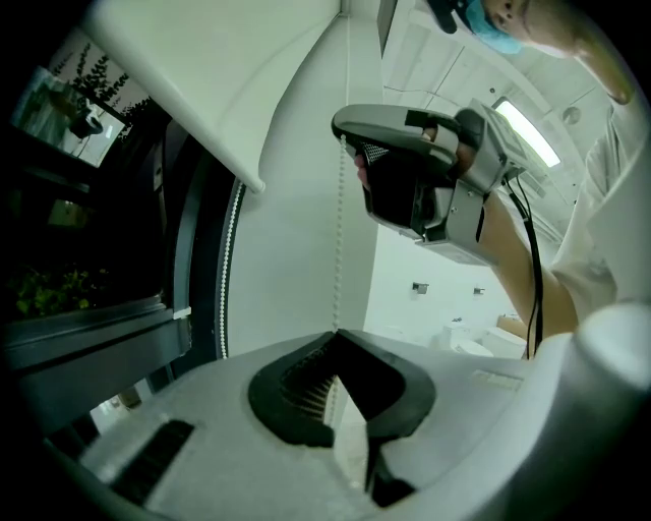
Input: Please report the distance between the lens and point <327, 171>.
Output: approx. 231 millimeters
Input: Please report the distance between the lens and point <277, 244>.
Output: approx. 229 millimeters
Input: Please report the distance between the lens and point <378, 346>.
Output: approx. 79 millimeters
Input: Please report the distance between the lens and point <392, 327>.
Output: approx. 1662 millimeters
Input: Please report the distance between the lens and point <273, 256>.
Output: approx. 229 millimeters
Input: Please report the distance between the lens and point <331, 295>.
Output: approx. 227 millimeters
